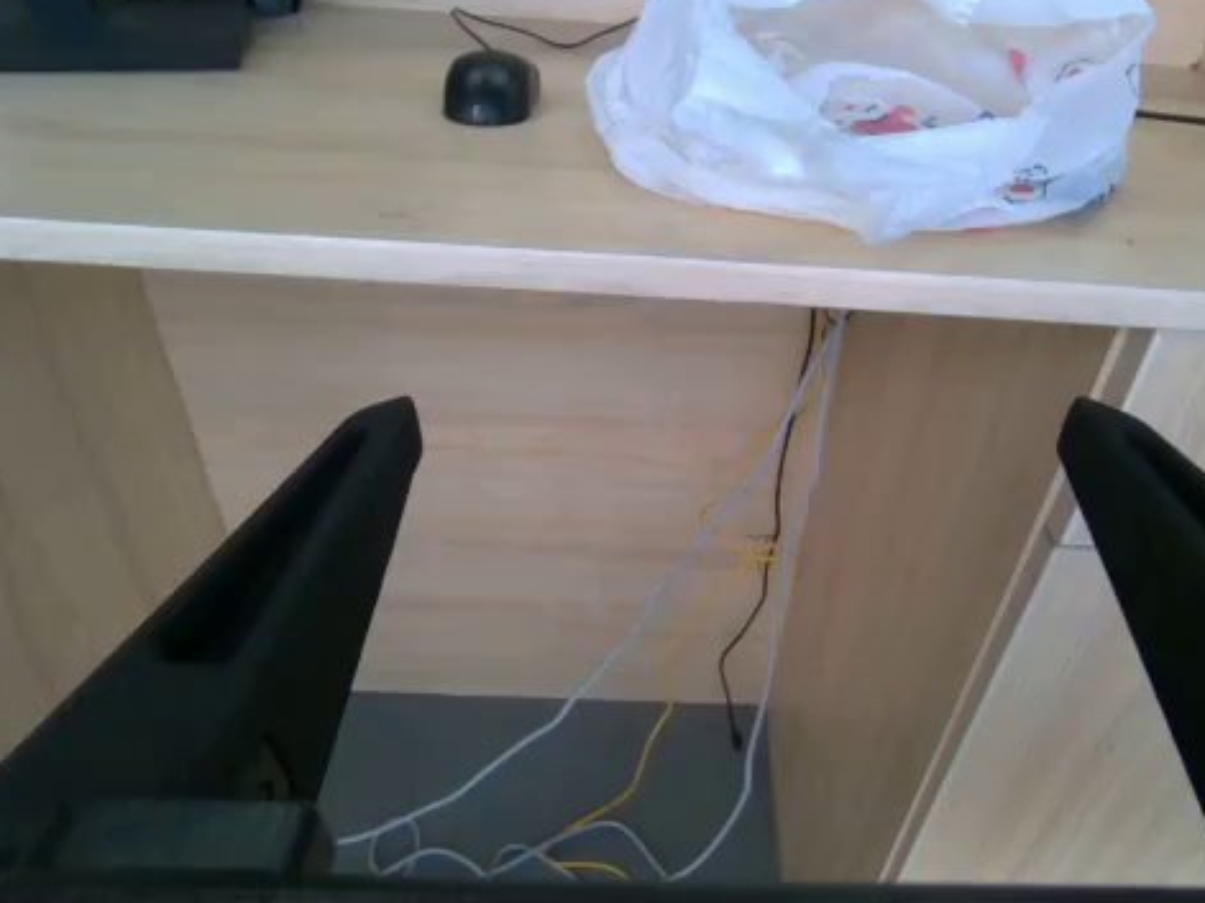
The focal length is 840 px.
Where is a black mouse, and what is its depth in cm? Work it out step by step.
Position in the image: (489, 98)
Opposite edges: (446, 86), (538, 86)
Size in the image = 538 - 446 = 92 px
True size ≈ 5.2 cm
Distance = focal length × true size / size in the image = 840 × 5.2 / 92 = 47.5 cm
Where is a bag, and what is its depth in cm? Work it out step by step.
Position in the image: (886, 108)
Opposite edges: (592, 111), (1134, 111)
Size in the image = 1134 - 592 = 542 px
True size ≈ 27.8 cm
Distance = focal length × true size / size in the image = 840 × 27.8 / 542 = 43.1 cm
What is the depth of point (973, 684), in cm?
52.6
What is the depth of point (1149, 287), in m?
0.36
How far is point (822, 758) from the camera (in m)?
0.88
